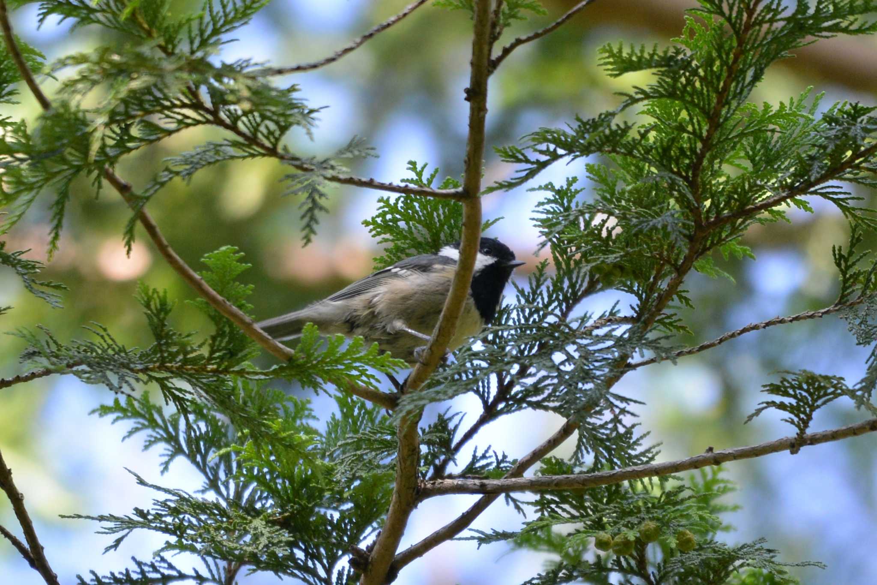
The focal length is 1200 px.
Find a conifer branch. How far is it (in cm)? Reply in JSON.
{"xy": [556, 437], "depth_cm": 43.4}
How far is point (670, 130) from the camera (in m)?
0.41
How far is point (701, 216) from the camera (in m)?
0.40
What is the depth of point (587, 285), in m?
0.47
